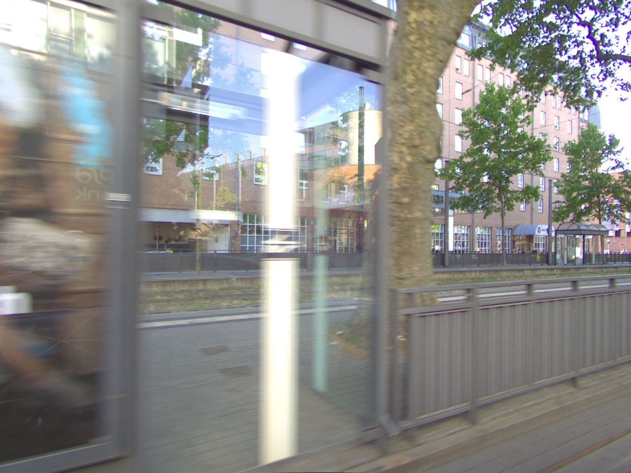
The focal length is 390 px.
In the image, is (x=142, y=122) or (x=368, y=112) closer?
(x=142, y=122)

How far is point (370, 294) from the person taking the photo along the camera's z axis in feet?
16.1

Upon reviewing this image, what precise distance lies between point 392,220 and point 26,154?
3935 mm

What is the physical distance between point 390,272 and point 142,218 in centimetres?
353

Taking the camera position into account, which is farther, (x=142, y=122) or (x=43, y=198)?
(x=142, y=122)

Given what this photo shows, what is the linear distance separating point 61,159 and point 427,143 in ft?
13.7

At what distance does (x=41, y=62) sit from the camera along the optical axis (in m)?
1.44

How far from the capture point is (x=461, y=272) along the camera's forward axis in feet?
64.1

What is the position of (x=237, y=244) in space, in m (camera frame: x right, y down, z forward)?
(-5.81, 0.57, 29.17)

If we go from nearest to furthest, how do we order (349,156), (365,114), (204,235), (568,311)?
(365,114) < (568,311) < (349,156) < (204,235)

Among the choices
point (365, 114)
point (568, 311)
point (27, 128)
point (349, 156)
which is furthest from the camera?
point (349, 156)

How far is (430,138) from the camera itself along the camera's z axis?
4.84 m

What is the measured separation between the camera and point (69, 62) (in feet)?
4.99

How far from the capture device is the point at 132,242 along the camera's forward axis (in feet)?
5.48

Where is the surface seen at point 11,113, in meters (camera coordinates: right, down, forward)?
(-1.15, -0.45, 1.49)

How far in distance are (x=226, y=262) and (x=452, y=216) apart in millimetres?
31053

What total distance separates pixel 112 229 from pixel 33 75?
596 mm

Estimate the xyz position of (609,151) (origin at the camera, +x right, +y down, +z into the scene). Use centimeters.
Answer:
(2430, -673, 3175)

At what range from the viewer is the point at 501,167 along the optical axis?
22.1 m

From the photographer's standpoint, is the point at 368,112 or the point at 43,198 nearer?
the point at 43,198

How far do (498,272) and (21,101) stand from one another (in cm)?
2217

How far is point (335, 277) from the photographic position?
15763 mm

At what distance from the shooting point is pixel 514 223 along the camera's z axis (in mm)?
47014
